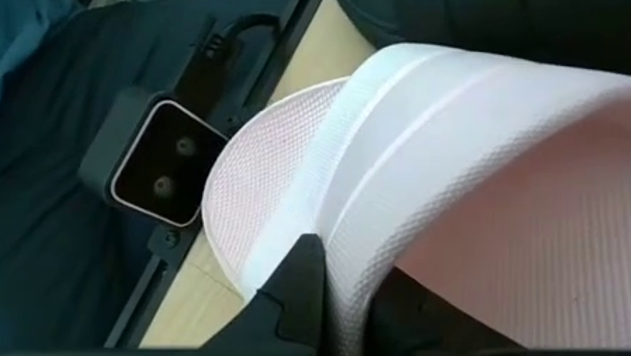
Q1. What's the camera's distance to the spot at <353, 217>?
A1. 9.5 centimetres

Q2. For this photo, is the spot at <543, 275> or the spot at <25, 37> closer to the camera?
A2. The spot at <543, 275>

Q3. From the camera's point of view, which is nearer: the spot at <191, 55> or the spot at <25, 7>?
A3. The spot at <191, 55>

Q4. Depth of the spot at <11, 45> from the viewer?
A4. 62.9 centimetres

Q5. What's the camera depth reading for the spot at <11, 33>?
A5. 63.6 centimetres

